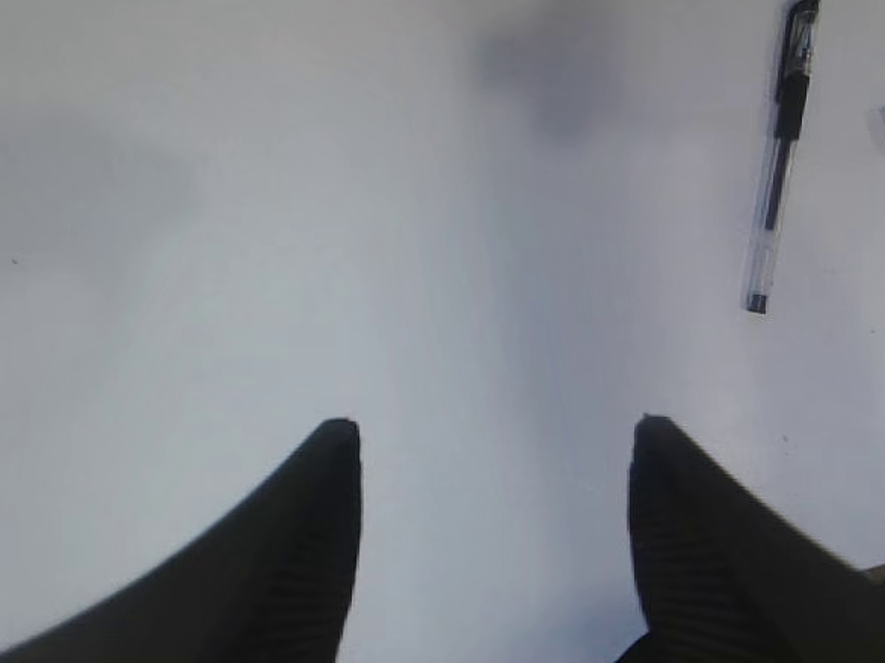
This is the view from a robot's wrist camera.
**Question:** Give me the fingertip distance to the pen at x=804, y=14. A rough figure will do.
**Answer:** It's 314 mm.

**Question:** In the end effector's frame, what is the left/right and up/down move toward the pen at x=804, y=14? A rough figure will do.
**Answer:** Move the gripper 146 mm right and 61 mm up.

